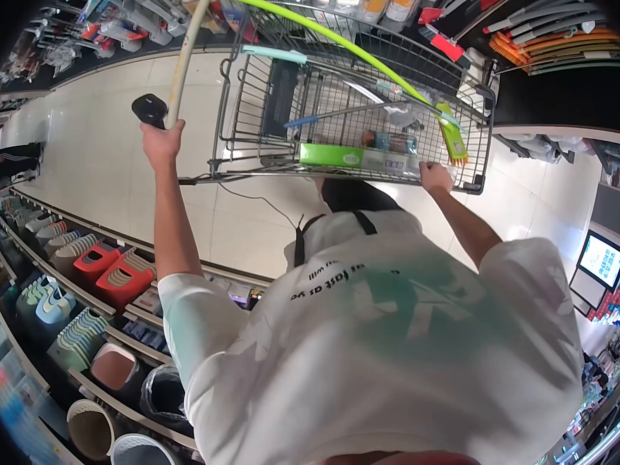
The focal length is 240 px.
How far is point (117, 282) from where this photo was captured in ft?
3.60

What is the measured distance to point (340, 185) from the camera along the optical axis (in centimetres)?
78.8

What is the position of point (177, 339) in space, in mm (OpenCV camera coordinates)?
(-176, 137, 254)

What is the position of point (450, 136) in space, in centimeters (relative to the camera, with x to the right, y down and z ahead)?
(48.9, -34.7, 68.3)

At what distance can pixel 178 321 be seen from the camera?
0.26m

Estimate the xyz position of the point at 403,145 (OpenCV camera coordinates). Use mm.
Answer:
(346, -329, 806)

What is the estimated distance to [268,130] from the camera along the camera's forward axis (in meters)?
0.62

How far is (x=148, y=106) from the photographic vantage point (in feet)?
1.18

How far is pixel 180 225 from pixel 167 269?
0.278ft

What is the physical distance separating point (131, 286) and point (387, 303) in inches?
58.73

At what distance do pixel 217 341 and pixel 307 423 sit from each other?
0.16 metres

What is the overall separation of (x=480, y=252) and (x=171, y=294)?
506 millimetres

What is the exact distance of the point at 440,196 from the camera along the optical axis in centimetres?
51.0

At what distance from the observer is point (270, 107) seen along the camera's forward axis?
59.5 cm

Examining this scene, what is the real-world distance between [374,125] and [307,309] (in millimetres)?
793

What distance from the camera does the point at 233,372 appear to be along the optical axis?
0.781 ft

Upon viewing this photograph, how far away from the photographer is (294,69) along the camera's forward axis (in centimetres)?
63.4
